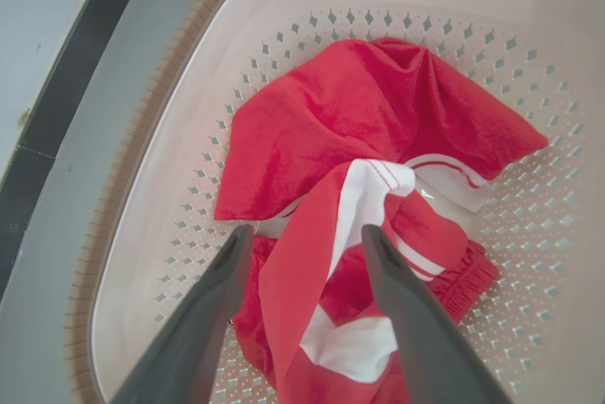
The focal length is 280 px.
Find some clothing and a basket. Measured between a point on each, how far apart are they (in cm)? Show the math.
Clothing: at (348, 112), depth ~ 17.1 cm
Basket: at (599, 167), depth ~ 11.9 cm
Gap in the image plane ~ 11.6 cm
Depth gap = 17.1 - 11.9 = 5.2 cm
Total distance = sqrt(gap in the image plane**2 + depth gap**2) = sqrt(11.6**2 + 5.2**2) = 12.7 cm
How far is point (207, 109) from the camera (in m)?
0.165
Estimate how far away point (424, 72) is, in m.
0.173
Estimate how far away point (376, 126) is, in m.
0.177
